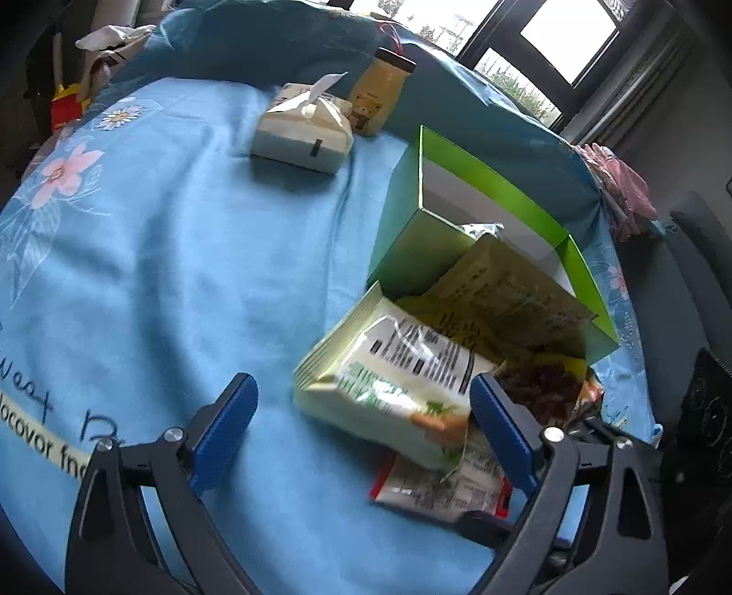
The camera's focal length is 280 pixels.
Input: In three-dimensional space, how far apart are the tissue pack at (302, 133) and the pale green packet at (394, 385)?
[A] 9 inches
[B] 14 inches
Output: A
Input: How far is the spot at (404, 469) located from the bottle at (380, 101)?
[A] 9 inches
[B] 16 inches
[C] 5 inches
[D] 30 inches
Output: B
Input: How far is the green box at (407, 256) located from the spot at (487, 409)?
[A] 6 inches
[B] 9 inches
[C] 4 inches
Output: C
Input: The bottle at (380, 101) and the tissue pack at (302, 133): which one is nearer to the camera?
[A] the bottle
[B] the tissue pack
Output: B
Input: Who's closer to the camera, the spot at (230, 420) or the pale green packet at (394, 385)?
[A] the pale green packet at (394, 385)
[B] the spot at (230, 420)
Output: B
Input: the spot at (487, 409) or the green box at (407, 256) nearer to camera
[A] the green box at (407, 256)
[B] the spot at (487, 409)
Output: B
Input: Would you say the spot at (404, 125) or the spot at (404, 469) is farther from the camera?
[A] the spot at (404, 469)
[B] the spot at (404, 125)
Output: B
